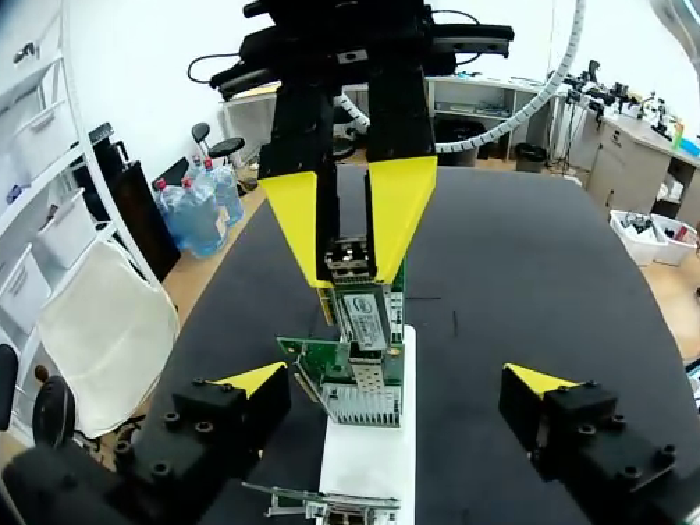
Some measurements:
How far is pixel column 242, row 284 from pixel column 260, row 127 in metres?
Roughly 3.13 m.
Depth estimate for the network port at column 350, row 258, please. Give it in metres. Don't guess: give 'NOT_FOUND' if it isn't shown.
Roughly 0.10 m.
Guess how far pixel column 189, row 319 is from the lens. Give it in metres.
Roughly 0.36 m.
